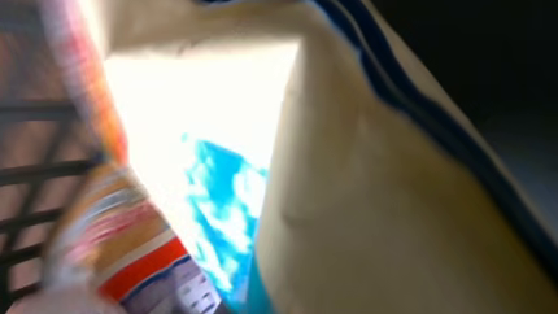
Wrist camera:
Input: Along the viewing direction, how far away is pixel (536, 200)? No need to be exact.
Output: roughly 5 in
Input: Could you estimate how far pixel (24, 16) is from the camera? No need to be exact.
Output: roughly 4 in
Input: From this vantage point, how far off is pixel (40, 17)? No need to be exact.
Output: roughly 4 in
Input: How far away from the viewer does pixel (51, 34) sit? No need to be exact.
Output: roughly 4 in
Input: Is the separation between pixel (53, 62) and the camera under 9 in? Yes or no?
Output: yes
